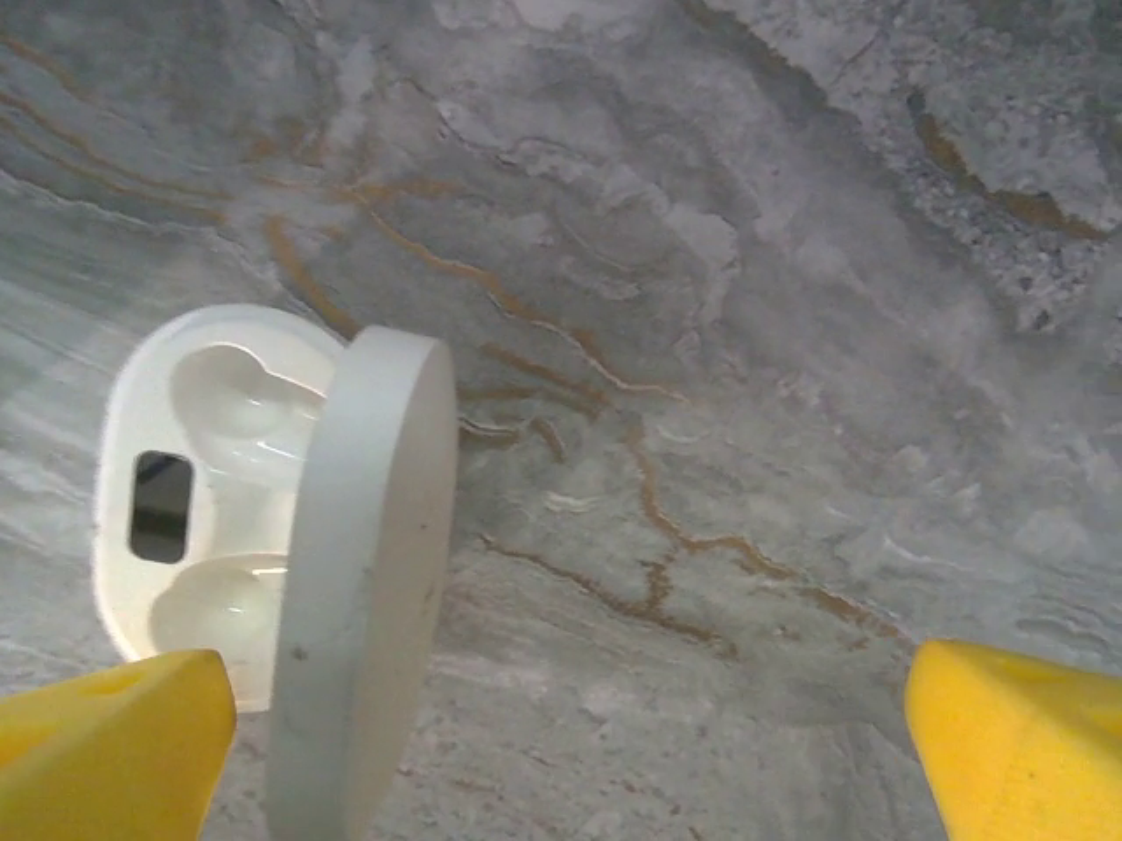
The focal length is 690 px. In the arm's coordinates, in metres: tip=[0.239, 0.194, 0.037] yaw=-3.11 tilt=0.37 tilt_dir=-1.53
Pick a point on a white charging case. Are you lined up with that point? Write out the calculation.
White charging case: at (202, 482)
Where the gripper would land: (570, 620)
Offset right in the picture ≈ -0.052 m
Offset up in the picture ≈ 0.028 m
Picture right, in the arm's axes = (cos(yaw), sin(yaw)) = (cos(-3.11), sin(-3.11)) = (-1.000, -0.032)
Picture up, in the arm's axes = (-sin(yaw), cos(yaw)) = (0.032, -1.000)
Move = offset right × picture right + offset up × picture up = -0.052 × (-1.000, -0.032) + 0.028 × (0.032, -1.000) = (0.053, -0.026) m
Goal = tip + move = (0.239, 0.194) + (0.053, -0.026) = (0.292, 0.168) m
Length of the move = √(0.053² + (-0.026)²) = 0.059 m
Lined up (within 0.02 m)? 0.059 ≥ 0.02, so no
